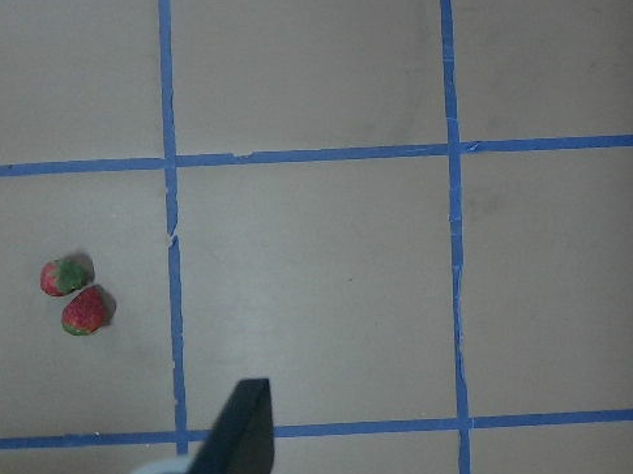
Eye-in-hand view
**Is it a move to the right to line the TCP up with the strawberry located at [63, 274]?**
no

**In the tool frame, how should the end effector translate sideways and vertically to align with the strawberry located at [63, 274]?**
left by 29.6 centimeters / down by 6.1 centimeters

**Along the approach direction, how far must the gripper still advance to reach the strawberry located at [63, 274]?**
32.6 centimeters

